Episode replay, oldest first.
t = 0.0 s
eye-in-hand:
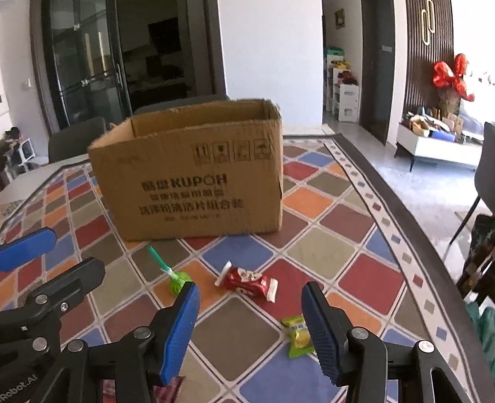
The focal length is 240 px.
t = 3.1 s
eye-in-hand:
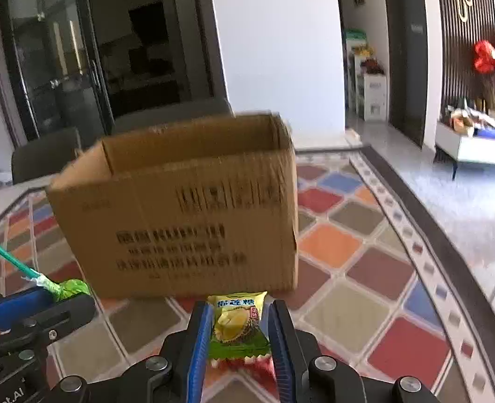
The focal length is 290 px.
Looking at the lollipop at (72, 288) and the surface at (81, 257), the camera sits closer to the lollipop at (72, 288).
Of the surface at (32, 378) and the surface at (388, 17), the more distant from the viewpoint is the surface at (388, 17).
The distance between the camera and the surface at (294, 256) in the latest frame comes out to 258 millimeters.
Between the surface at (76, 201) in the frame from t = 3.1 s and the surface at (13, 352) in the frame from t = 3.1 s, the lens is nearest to the surface at (13, 352) in the frame from t = 3.1 s.
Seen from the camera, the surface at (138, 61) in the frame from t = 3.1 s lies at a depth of 3224 millimeters.
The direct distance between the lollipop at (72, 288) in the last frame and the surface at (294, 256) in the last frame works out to 188 millimeters.
